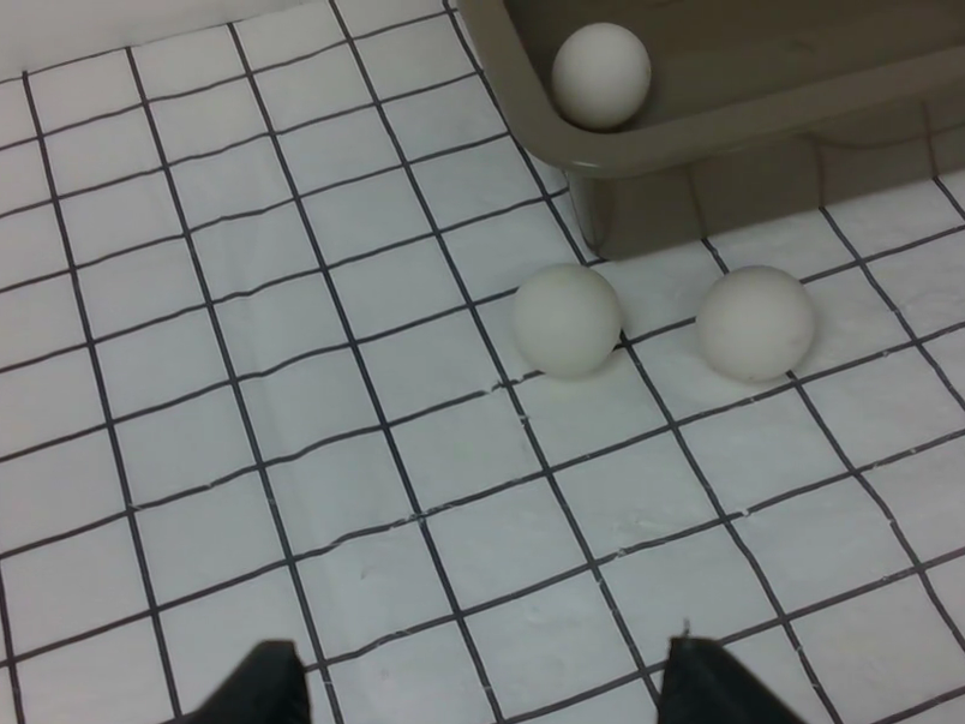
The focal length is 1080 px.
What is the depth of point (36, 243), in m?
0.453
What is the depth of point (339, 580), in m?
0.367
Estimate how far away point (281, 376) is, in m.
0.411
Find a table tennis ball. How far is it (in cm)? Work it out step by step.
Pixel: (600, 73)
Edges: (551, 76), (649, 76)
Span in the image = 649 - 551 = 98 px
Physical span: about 4.1 cm
Depth = focal length * physical span / span in the image = 1080 * 4.1 / 98 = 45.2 cm
